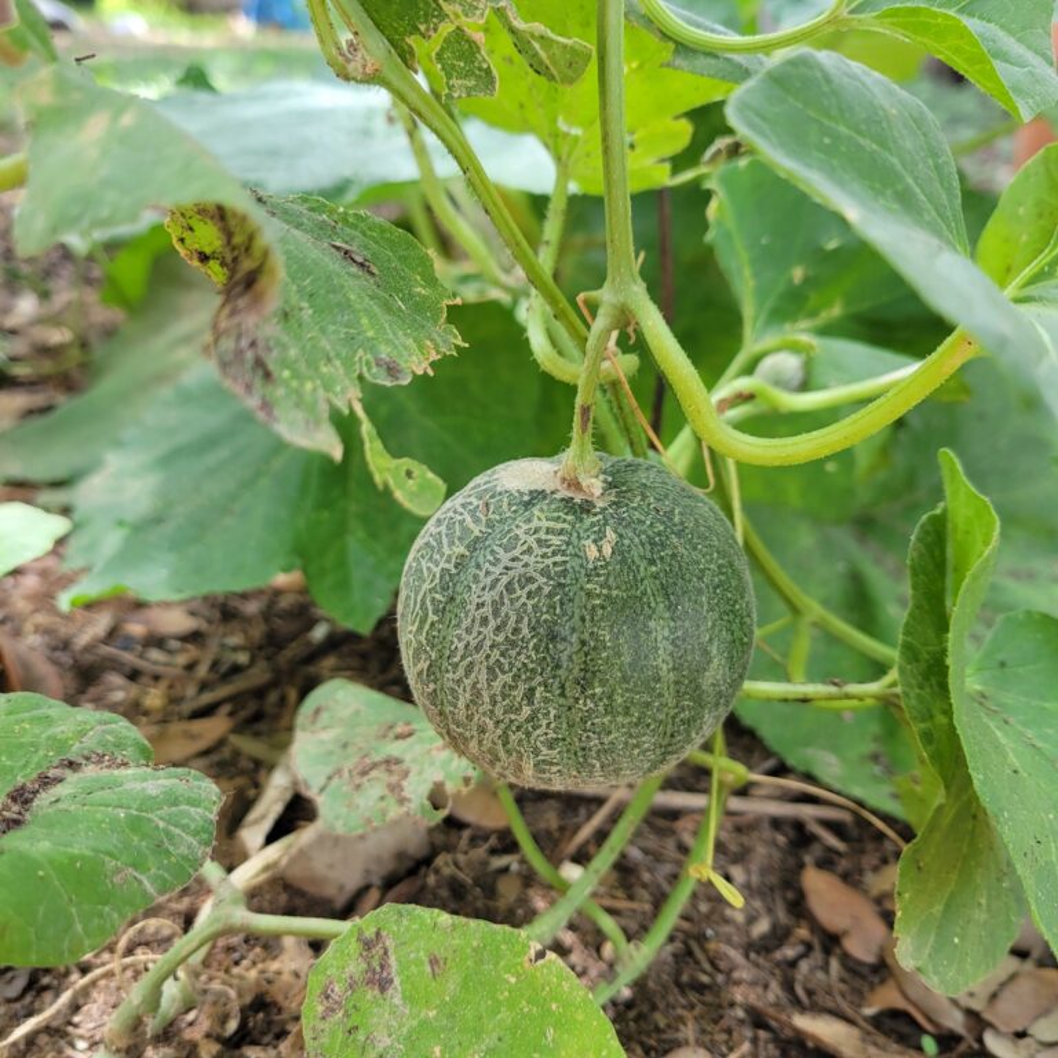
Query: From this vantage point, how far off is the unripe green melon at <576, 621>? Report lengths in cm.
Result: Estimated at 41.4cm.
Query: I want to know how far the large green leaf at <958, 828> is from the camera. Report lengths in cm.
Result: About 47.1cm.
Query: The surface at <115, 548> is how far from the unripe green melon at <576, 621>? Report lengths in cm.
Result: Roughly 26.7cm.
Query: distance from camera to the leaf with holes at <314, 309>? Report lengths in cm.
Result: The camera is 39.3cm from the leaf with holes at <314, 309>.
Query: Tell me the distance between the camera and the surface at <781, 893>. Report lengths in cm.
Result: Maybe 57.0cm.
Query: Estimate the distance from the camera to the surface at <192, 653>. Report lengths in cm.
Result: The camera is 68.0cm from the surface at <192, 653>.
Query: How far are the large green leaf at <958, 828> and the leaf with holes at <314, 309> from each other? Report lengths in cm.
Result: approx 23.4cm
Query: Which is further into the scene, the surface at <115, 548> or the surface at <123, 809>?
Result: The surface at <115, 548> is the farther one.
